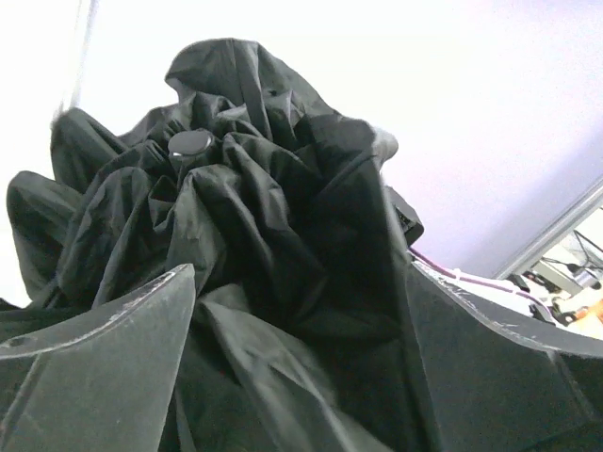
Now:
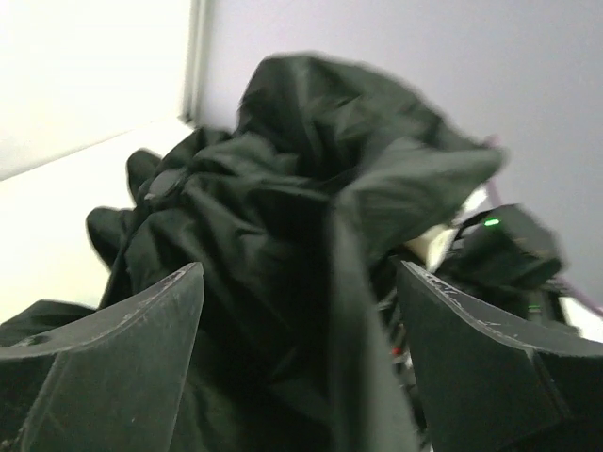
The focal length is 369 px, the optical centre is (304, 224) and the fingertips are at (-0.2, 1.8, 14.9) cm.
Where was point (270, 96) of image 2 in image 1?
[206, 76]
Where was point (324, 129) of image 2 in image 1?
[273, 111]
